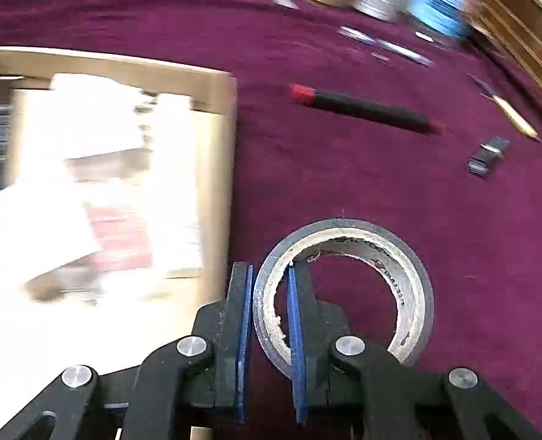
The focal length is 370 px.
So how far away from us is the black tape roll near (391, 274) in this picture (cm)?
12.5 centimeters

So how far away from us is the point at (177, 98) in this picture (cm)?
26.1 centimeters

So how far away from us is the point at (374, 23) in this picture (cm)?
45.6 centimeters

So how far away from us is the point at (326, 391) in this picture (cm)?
7.2 centimeters

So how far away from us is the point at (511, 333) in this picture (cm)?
23.1 centimeters

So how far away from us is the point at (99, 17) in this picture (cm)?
32.8 centimeters

